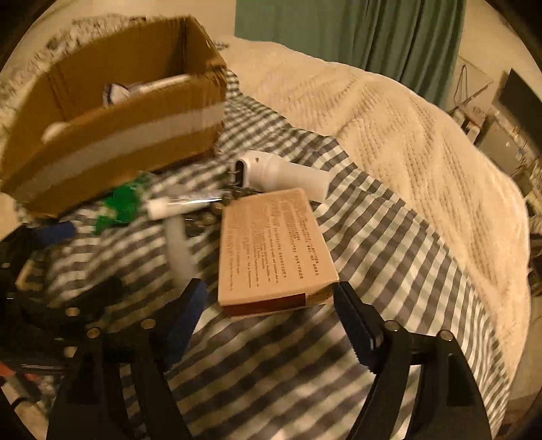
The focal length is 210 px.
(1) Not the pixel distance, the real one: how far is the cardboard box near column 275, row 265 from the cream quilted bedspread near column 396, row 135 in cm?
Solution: 30
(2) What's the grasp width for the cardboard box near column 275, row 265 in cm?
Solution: 7
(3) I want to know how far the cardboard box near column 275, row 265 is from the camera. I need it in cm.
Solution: 13
